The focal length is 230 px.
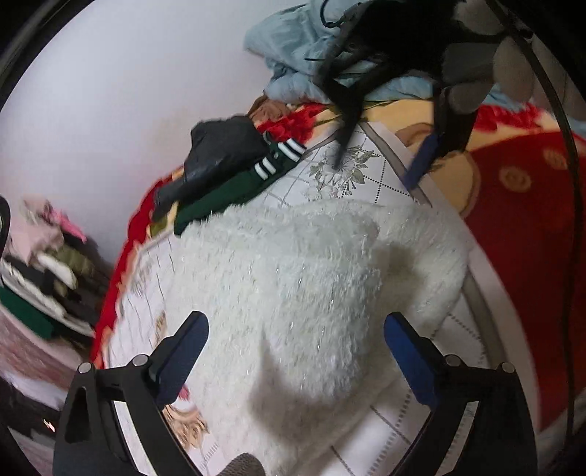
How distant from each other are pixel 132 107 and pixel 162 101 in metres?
0.19

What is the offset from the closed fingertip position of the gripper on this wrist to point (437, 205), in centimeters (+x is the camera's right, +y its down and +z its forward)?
(17.7, -8.4, 10.7)

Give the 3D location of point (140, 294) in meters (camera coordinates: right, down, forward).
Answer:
(-0.457, 0.144, 0.531)

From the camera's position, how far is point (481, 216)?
0.20m

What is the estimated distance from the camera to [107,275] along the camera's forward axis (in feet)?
4.78

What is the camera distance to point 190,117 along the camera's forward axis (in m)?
0.91

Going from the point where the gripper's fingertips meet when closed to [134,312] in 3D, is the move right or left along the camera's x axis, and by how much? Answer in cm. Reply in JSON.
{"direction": "left", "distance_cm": 45.7}

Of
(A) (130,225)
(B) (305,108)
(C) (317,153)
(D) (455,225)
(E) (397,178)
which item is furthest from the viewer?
(A) (130,225)

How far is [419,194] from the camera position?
265mm

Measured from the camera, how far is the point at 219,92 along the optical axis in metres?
0.86

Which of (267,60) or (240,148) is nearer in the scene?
(240,148)

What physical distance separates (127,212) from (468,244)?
1.64 meters

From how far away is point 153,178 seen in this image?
1.08 meters

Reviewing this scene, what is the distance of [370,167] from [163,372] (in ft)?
1.24

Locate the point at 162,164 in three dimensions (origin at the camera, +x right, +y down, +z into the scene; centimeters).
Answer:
(-75.4, -45.3, 104.1)

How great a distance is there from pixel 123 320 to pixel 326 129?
31.35 inches

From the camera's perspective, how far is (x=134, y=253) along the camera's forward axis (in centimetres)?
71.1

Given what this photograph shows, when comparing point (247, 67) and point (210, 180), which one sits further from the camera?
point (247, 67)

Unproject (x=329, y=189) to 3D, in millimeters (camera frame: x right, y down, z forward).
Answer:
(56, -94, 367)

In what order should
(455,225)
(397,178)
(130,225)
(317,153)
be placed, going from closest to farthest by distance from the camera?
(455,225) < (397,178) < (317,153) < (130,225)

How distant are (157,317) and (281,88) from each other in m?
0.79

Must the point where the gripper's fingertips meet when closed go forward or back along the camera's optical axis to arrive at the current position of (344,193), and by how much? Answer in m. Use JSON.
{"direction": "forward", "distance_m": 0.216}

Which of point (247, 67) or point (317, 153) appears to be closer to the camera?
point (317, 153)

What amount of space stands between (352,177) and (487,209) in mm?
223

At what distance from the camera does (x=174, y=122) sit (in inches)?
35.51

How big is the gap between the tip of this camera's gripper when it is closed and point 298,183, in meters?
0.32

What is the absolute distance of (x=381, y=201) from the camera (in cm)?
30.3
